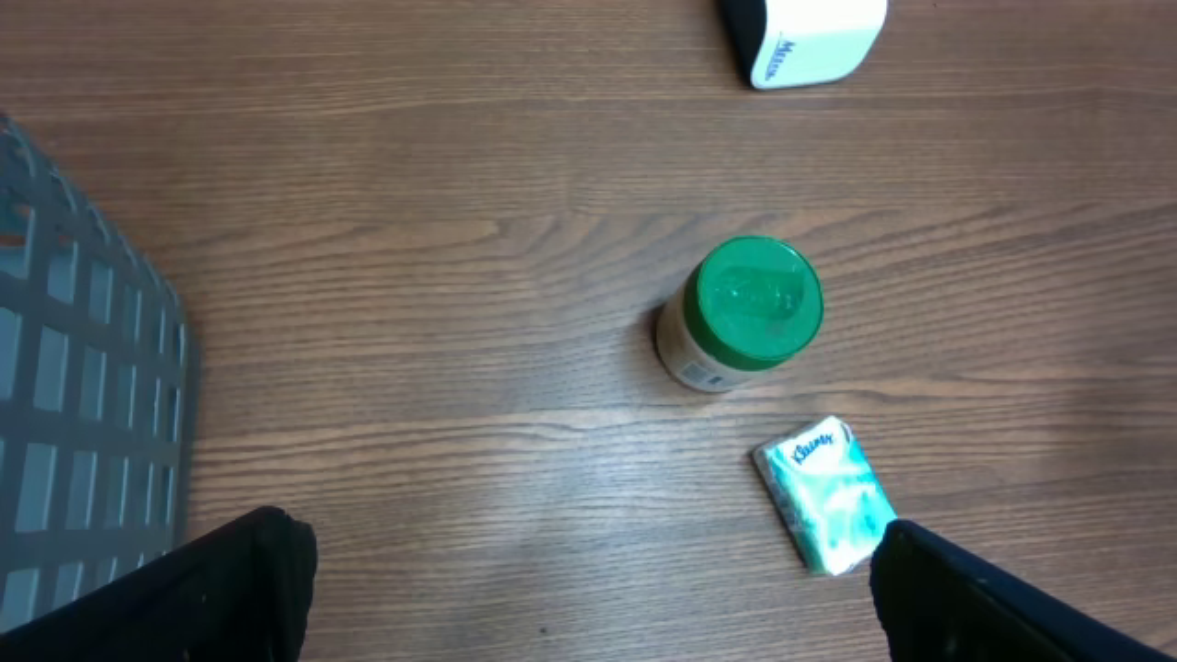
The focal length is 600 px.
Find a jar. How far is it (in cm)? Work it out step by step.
Location: (745, 309)
Opposite edges: (694, 272), (783, 361)
Size in pixels = √((783 - 694)² + (361 - 272)²) = 126 px
Real size ≈ 6.0 cm
Depth = focal length · real size / size in pixels = 600 · 6.0 / 126 = 28.6 cm
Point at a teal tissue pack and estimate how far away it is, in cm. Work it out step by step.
Location: (835, 508)
Opposite edges: (796, 432), (861, 560)
Size in pixels = √((861 - 796)² + (560 - 432)²) = 144 px
Real size ≈ 7.5 cm
Depth = focal length · real size / size in pixels = 600 · 7.5 / 144 = 31.2 cm
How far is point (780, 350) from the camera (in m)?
0.284
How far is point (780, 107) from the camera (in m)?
0.430
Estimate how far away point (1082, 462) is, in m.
0.382
